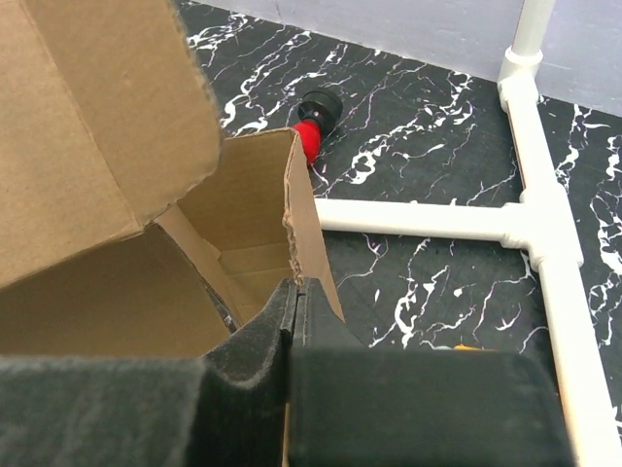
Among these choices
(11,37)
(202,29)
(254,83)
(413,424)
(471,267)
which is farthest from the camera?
(202,29)

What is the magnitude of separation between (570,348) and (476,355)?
26.9 cm

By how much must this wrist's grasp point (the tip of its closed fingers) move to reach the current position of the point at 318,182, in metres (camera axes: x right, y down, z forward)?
(0.011, -0.066, 0.241)

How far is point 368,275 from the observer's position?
326 mm

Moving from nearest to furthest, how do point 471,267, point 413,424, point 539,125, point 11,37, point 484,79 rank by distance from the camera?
point 413,424 → point 11,37 → point 471,267 → point 539,125 → point 484,79

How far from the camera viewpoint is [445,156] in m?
0.392

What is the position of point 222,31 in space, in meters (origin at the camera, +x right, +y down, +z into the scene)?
(-0.120, -0.274, 0.575)

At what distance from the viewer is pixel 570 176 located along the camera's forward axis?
1.187 ft

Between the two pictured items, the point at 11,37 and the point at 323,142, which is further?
the point at 323,142

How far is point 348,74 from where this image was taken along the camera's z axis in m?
0.485

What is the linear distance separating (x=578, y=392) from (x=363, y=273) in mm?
157

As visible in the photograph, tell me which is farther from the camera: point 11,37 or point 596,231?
point 596,231

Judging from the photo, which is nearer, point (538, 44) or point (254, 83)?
point (538, 44)

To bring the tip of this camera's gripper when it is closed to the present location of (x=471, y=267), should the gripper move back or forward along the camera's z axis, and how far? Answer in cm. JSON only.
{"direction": "forward", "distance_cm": 17.1}

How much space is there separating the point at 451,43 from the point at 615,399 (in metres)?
0.371

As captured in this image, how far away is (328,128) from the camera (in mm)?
415

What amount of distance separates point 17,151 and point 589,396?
0.952ft

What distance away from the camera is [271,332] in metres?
0.093

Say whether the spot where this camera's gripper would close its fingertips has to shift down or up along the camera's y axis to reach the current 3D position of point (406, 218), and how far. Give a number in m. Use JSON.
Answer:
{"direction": "up", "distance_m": 0.031}

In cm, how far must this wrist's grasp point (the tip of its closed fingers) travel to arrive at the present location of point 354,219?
18.9

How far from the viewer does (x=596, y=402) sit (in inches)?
9.10

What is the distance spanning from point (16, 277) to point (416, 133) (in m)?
0.366

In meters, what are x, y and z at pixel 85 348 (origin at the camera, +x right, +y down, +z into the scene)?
(-0.104, 0.053, 0.195)

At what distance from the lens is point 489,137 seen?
1.314 ft

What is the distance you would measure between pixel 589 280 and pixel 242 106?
0.372 meters

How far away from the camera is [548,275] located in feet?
0.934

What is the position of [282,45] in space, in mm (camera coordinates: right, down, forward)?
(-36, -239, 537)
